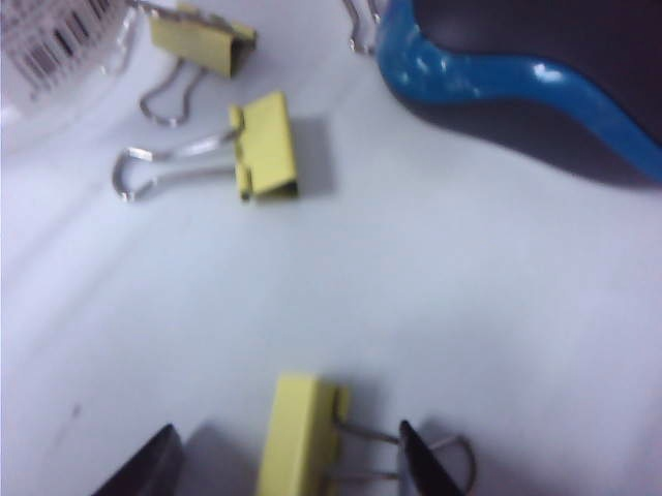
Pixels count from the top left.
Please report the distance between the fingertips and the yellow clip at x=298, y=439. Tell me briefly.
From the end effector fingertips to the yellow clip at x=298, y=439 it is 0.004 m.
